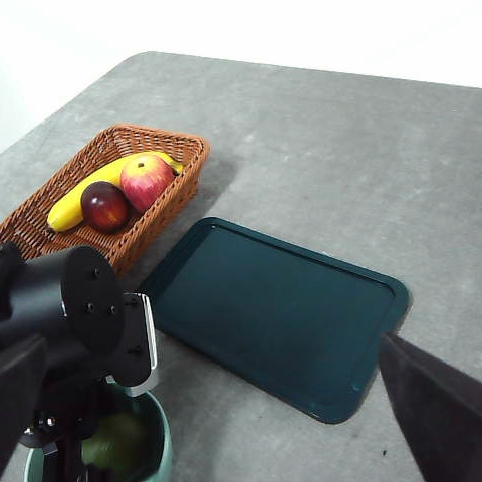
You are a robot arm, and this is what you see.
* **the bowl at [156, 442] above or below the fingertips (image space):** Below.
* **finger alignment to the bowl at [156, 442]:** Left: 4.6 centimetres, then down: 21.7 centimetres.
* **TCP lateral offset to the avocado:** Left: 7.3 centimetres.
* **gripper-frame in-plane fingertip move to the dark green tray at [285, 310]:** Right: 7.7 centimetres, then down: 16.9 centimetres.
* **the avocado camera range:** 35.6 centimetres.
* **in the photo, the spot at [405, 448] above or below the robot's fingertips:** Below.
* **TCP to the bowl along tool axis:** 18.3 centimetres.
